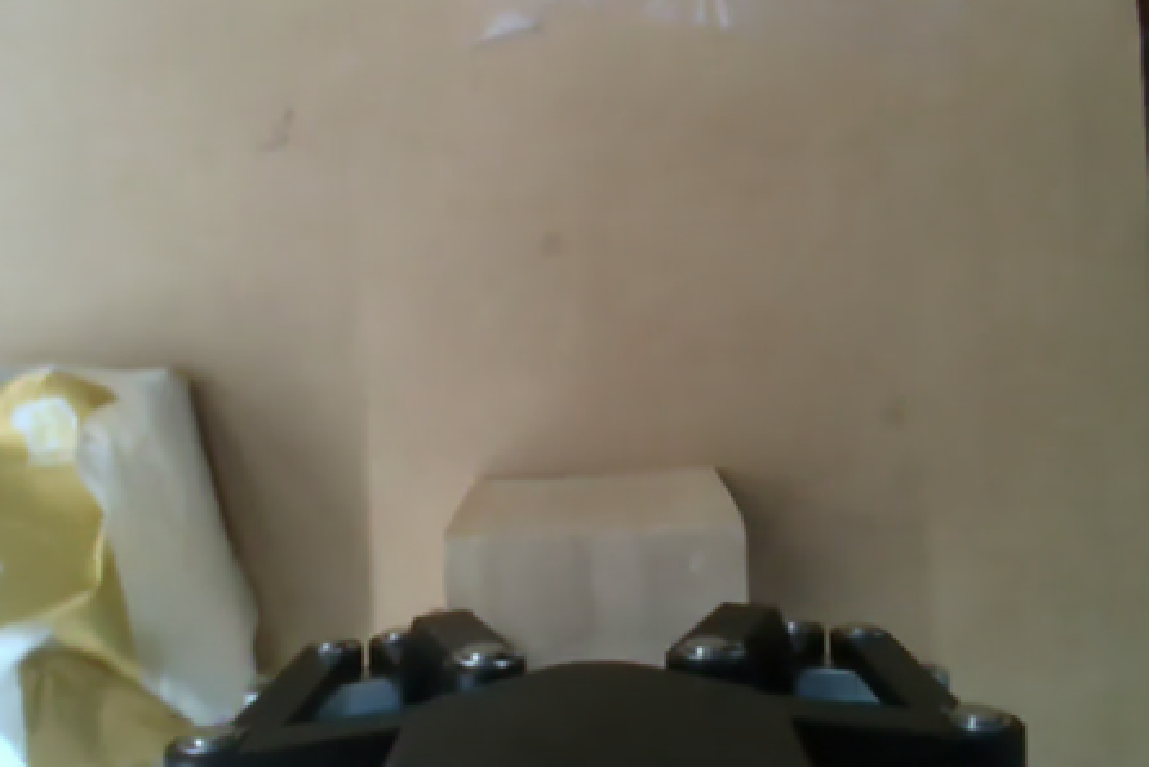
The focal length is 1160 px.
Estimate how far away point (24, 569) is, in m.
0.237
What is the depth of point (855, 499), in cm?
28.8
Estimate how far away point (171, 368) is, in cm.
28.7
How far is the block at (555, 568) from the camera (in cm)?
19.9
